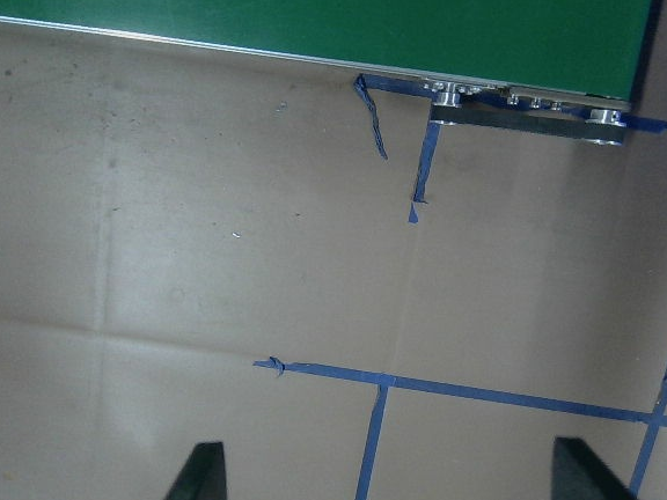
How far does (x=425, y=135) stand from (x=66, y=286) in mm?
317

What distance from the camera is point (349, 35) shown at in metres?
0.34

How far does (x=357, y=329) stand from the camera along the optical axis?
449mm

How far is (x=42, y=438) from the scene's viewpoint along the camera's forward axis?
48.0 cm

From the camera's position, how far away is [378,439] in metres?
0.47

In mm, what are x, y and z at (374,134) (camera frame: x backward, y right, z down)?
(-416, 32, -89)

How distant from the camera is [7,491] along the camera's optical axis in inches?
19.41

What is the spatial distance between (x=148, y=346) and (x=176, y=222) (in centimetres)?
11.0

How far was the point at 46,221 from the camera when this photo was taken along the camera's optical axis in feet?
1.44

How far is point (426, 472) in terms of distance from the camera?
1.550 feet

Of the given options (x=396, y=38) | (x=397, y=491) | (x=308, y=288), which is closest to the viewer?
(x=396, y=38)

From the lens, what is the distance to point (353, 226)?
0.43 meters

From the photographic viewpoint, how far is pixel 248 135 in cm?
42.0

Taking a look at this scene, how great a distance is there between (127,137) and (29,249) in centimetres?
12.6

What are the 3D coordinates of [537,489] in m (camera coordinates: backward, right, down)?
(-0.472, 0.182, 0.213)

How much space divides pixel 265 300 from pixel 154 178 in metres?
0.13

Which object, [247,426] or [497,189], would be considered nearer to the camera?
[497,189]

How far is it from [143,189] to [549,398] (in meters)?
0.38

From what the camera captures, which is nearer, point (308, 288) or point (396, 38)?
point (396, 38)

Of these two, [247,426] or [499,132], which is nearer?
[499,132]

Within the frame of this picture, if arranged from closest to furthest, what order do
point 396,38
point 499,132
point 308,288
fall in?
point 396,38
point 499,132
point 308,288

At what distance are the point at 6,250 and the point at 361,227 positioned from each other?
291mm

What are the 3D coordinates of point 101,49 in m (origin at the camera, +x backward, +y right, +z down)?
(-0.411, -0.175, -0.151)
